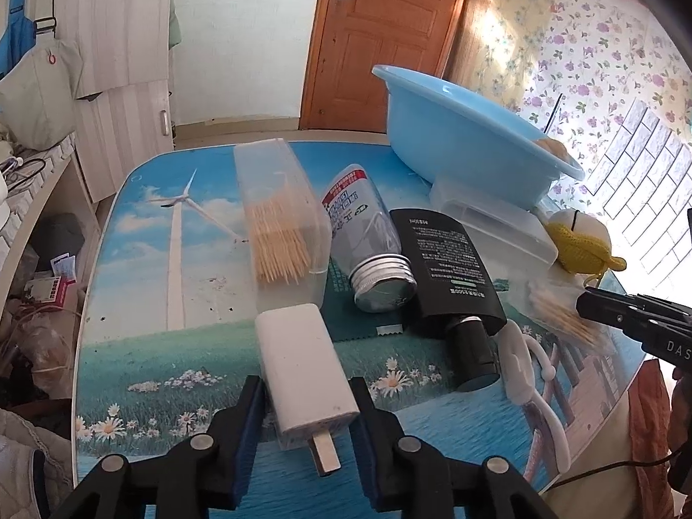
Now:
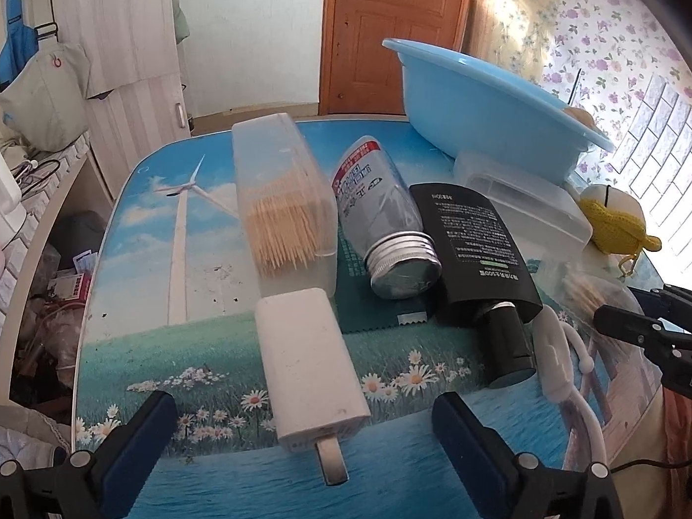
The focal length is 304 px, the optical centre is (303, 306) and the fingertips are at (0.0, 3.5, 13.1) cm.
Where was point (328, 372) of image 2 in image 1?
[323, 375]
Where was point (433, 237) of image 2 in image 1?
[410, 259]
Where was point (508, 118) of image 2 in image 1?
[484, 149]
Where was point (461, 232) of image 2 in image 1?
[435, 254]
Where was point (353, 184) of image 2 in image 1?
[341, 209]
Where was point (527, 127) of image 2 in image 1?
[501, 157]
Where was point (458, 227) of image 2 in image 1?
[432, 250]
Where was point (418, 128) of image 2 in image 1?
[398, 153]
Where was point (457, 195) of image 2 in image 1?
[432, 220]
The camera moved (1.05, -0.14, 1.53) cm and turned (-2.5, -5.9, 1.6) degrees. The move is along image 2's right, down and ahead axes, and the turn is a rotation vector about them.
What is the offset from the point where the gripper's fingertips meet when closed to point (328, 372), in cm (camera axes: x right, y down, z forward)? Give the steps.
In image 1: (323, 375)
Lens distortion: small
Corrected for the turn = (323, 375) rotated by (2.5, 5.9, -1.6) degrees = (356, 361)
Shift in x = 356 - 328 = 28 px
Pixels from centre = 356 - 303 = 53 px
Depth = (focal length · move right - pixels from centre · move ahead) / shift = (304 · 1.05 - 53 · 1.53) / 28 = (319.2 - 81.09) / 28 = 238.11 / 28 = 8.5 cm
Right of the camera = (x - centre x) · depth / focal length = (328 - 303) · 8.5 / 304 = 0.7 cm
Down from the camera = (y - centre y) · depth / focal length = (372 - 306) · 8.5 / 304 = 1.8 cm
From the fingertips = (right, down, depth) - fingertips = (0.7, 1.8, 8.5) - (0.0, 3.5, 13.1) = (0.7, -1.7, -4.6) cm
Is that point where the fingertips would close? no
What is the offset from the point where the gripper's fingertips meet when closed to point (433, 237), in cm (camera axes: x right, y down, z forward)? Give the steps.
In image 1: (410, 259)
Lens distortion: too large to triangulate
Estimated depth ≈ 13.8 cm
Right of the camera ≈ 6.4 cm
Down from the camera ≈ -3.4 cm
From the fingertips = (right, down, depth) - fingertips = (6.4, -3.4, 13.8) - (0.0, 3.5, 13.1) = (6.4, -6.9, 0.7) cm
Is that point where the fingertips would close? no
